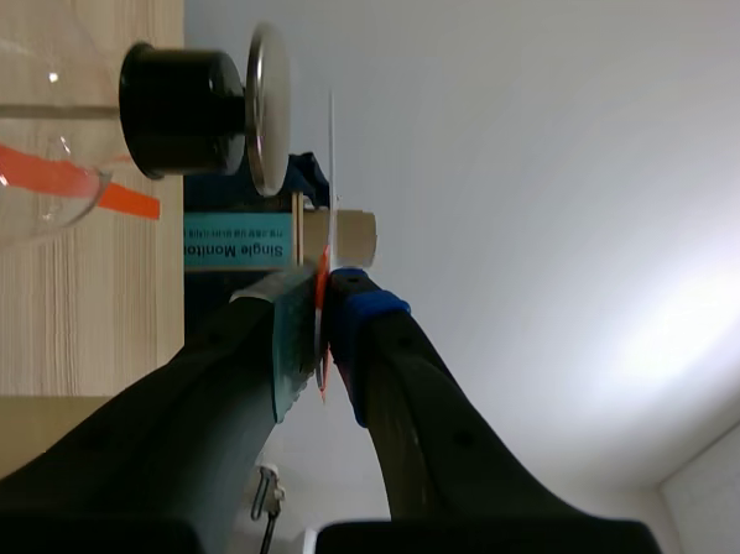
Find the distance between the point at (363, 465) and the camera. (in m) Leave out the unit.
2.23

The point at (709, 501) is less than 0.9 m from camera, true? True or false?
false

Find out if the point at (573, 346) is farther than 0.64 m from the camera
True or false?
true

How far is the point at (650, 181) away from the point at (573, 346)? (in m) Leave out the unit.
0.64

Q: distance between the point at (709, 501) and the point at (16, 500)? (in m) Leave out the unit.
2.67

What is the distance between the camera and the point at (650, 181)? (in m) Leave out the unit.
1.07

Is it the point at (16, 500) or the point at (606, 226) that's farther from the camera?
point at (606, 226)

